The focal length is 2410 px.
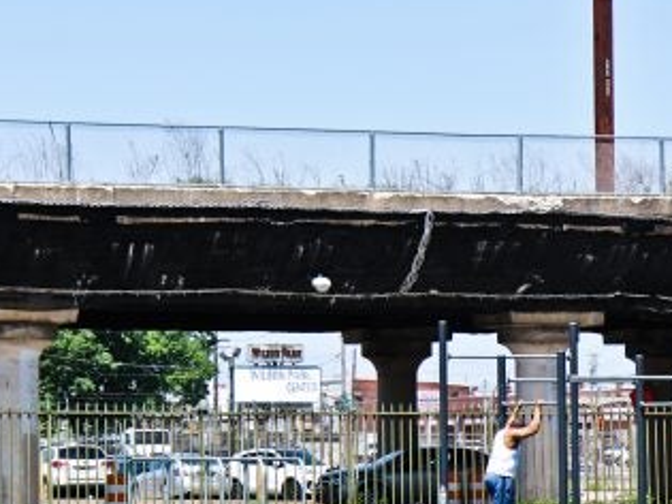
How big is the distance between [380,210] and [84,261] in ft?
16.7

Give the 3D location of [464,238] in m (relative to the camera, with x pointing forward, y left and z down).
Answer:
(41.80, -2.20, -0.24)

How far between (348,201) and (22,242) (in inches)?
218

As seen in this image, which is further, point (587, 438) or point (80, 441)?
point (587, 438)

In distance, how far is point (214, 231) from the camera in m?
40.6

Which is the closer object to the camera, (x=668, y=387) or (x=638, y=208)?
(x=638, y=208)

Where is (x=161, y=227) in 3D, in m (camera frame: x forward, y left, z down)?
(40.30, 2.93, -0.41)

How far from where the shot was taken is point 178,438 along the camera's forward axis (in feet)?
141

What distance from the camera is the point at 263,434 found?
4285 cm

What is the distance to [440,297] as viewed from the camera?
141ft

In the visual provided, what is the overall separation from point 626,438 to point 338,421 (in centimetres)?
1092

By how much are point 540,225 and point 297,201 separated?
175 inches

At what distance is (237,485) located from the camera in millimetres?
52382

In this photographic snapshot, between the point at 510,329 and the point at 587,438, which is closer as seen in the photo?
the point at 510,329

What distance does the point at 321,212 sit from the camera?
133 feet

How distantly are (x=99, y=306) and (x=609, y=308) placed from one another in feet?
30.5

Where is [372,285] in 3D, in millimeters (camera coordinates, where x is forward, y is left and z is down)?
(42397, -634, 580)

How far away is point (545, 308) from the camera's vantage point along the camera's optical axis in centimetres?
4356

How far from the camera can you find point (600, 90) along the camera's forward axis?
46507 millimetres

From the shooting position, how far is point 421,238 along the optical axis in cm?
4151

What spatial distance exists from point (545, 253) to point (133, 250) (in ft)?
24.1
